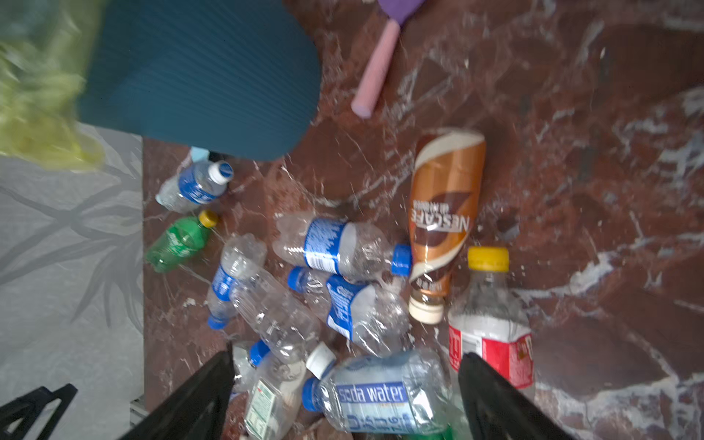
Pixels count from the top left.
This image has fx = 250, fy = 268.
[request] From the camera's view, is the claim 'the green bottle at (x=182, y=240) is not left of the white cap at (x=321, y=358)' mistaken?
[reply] yes
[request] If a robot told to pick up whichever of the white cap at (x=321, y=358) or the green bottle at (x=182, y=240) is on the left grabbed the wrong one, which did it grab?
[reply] the white cap
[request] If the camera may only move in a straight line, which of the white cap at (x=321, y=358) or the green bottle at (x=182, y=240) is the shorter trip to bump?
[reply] the white cap
